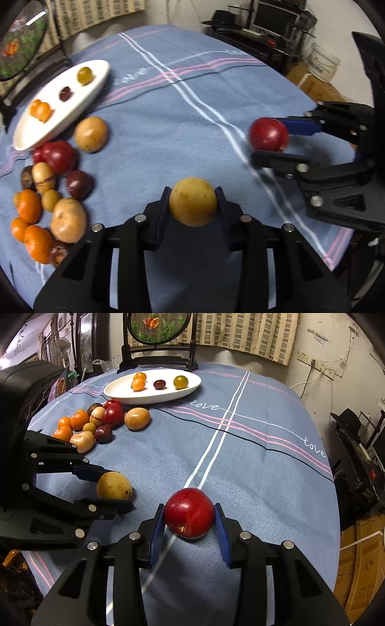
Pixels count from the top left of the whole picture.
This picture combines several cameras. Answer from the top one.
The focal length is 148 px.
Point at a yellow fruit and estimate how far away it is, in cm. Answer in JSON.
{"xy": [192, 201], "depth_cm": 9.3}
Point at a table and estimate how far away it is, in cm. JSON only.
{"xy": [168, 125], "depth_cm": 16.6}
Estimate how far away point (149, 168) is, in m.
0.139
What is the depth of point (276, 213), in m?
0.116
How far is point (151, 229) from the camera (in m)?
0.070
